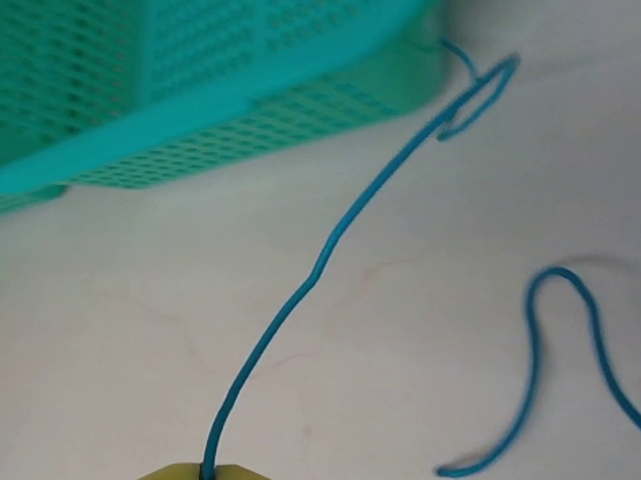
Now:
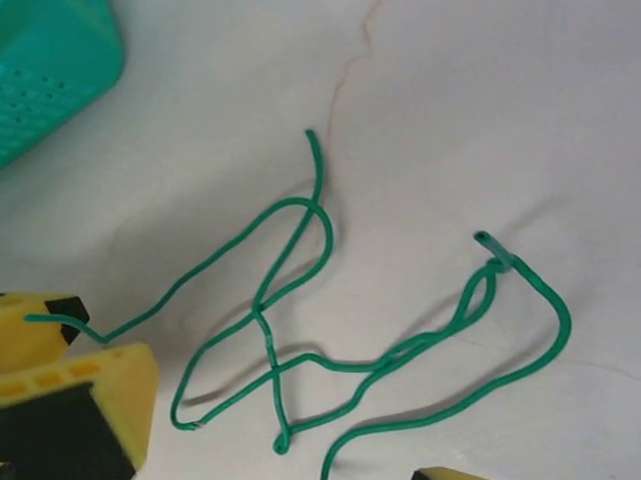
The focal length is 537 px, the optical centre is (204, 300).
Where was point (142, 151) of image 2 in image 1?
[431, 194]
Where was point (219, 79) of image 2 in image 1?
[567, 144]
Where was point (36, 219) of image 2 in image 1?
[274, 224]
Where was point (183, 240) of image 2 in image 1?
[453, 310]
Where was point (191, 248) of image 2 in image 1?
[461, 323]
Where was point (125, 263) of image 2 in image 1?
[370, 309]
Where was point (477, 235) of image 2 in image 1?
out of view
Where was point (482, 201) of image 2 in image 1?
out of view
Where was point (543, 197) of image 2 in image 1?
out of view
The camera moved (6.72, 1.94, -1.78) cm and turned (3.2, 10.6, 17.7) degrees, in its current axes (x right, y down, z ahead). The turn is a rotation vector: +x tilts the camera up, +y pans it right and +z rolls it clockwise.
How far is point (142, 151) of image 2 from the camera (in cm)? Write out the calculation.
Match in image 1: (431, 194)
Lens distortion: small
With the camera's turn undone = (431, 194) rotated by (-3.2, -10.6, -17.7) degrees = (286, 184)
Parallax in x = 286 - 142 = 144 px
Pixels from centre = 286 - 204 = 82 px
Depth = (focal length * move right - pixels from centre * move ahead) / parallax = (537 * 6.72 - 82 * (-1.78)) / 144 = (3608.64 - (-145.96)) / 144 = 3754.6 / 144 = 26.1 cm
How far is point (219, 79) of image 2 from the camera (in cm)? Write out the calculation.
Match in image 1: (567, 144)
Lens distortion: small
With the camera's turn undone = (567, 144) rotated by (-3.2, -10.6, -17.7) degrees = (382, 111)
Parallax in x = 382 - 219 = 163 px
Pixels from centre = 382 - 204 = 178 px
Depth = (focal length * move right - pixels from centre * move ahead) / parallax = (537 * 6.72 - 178 * (-1.78)) / 163 = (3608.64 - (-316.84)) / 163 = 3925.48 / 163 = 24.1 cm
